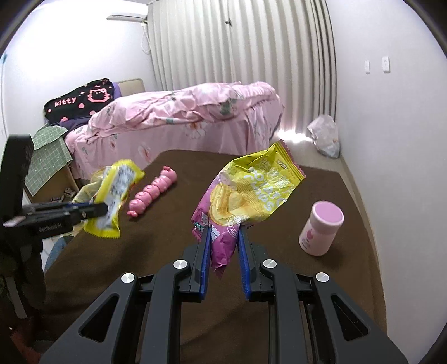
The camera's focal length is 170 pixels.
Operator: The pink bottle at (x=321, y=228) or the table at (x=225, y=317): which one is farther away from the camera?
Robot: pink bottle
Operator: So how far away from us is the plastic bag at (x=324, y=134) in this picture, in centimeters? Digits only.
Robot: 150.6
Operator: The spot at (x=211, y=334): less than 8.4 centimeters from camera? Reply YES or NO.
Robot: NO
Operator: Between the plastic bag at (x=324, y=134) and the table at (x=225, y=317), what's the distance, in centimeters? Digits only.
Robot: 183.3
